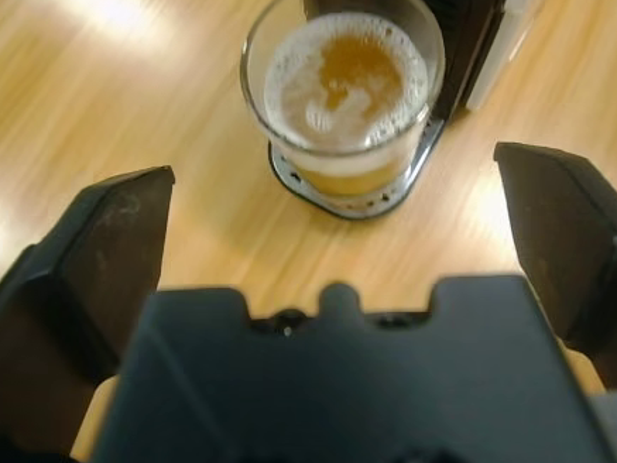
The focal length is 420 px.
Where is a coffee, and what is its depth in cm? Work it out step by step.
Pixel: (345, 78)
Edge pixels: (284, 136), (424, 63)
Size in pixels = sqrt((424 - 284)^2 + (136 - 63)^2) = 158 px
Actual size: about 5.6 cm
Depth = focal length * actual size / size in pixels = 420 * 5.6 / 158 = 14.9 cm
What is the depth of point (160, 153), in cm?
26.4
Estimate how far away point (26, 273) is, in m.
0.071
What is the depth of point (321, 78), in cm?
15.7
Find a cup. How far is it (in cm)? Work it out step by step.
Pixel: (362, 170)
Edge pixels: (246, 43), (429, 115)
Size in pixels = sqrt((429 - 246)^2 + (115 - 43)^2) = 197 px
Actual size: about 6.9 cm
Depth = focal length * actual size / size in pixels = 420 * 6.9 / 197 = 14.7 cm
